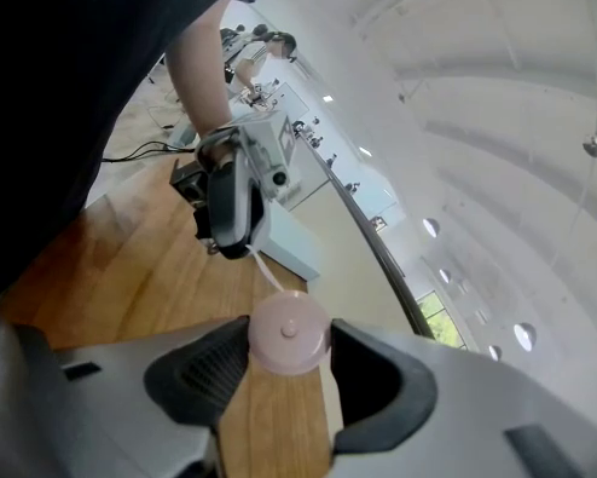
Is the surface at (447, 243) less than 800 centimetres from the camera? (Y/N)
Y.
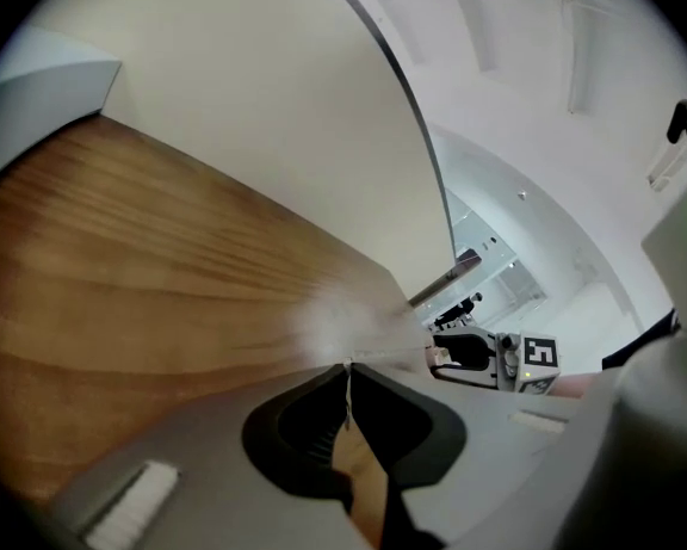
Is the surface at (493, 212) less than 160 centimetres from the camera? (Y/N)
N.
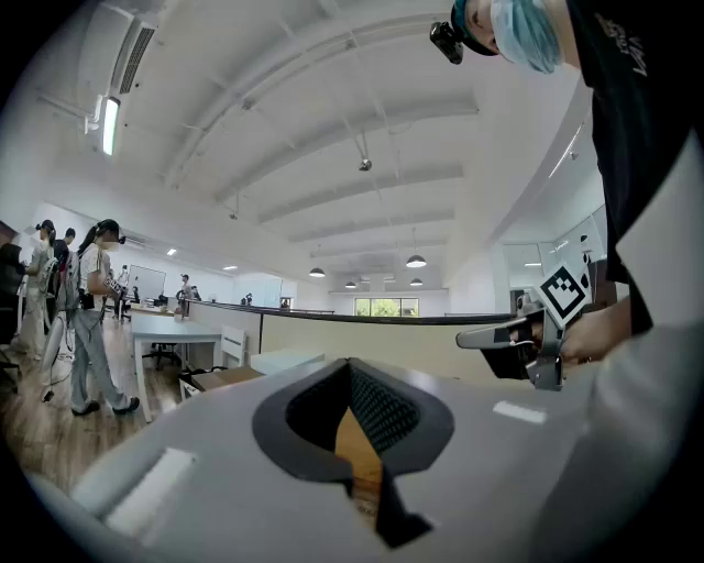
Is the surface at (492, 252) less than 600 centimetres from the camera? (Y/N)
Y.
